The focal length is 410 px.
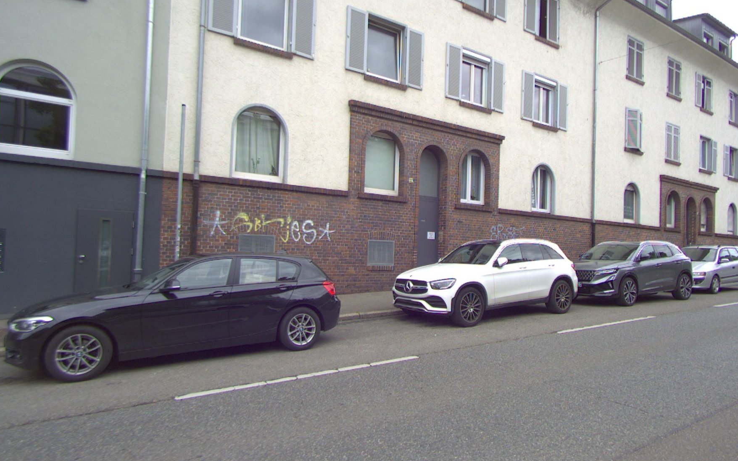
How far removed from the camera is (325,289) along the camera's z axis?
6358 mm

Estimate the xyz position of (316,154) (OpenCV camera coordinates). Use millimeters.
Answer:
(-1380, -1908, 10826)

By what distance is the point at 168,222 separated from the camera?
8.97 meters

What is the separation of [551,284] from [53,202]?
10.3 metres

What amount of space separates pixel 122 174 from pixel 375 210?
20.1 feet

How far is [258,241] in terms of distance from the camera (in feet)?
32.6

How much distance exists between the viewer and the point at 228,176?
953cm

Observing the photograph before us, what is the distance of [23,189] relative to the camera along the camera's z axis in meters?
7.69

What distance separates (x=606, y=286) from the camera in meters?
10.2

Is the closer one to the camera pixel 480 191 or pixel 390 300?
pixel 390 300

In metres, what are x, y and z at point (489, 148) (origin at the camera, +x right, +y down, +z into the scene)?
(4.07, -2.66, 13.99)

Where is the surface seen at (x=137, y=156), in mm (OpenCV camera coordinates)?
(-4826, -1473, 8641)

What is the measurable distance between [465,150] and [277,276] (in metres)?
9.17

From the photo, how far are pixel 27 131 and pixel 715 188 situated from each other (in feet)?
102

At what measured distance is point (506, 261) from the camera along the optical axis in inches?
337

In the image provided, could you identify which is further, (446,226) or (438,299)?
(446,226)

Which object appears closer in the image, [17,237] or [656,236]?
[17,237]

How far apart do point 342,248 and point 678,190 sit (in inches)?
746

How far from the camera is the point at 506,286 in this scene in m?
8.46

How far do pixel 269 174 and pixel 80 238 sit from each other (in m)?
4.16

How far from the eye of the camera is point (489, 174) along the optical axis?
13891 mm

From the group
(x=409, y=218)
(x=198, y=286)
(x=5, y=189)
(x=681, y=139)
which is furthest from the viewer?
(x=681, y=139)

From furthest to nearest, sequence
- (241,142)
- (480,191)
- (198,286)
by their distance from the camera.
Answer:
1. (480,191)
2. (241,142)
3. (198,286)
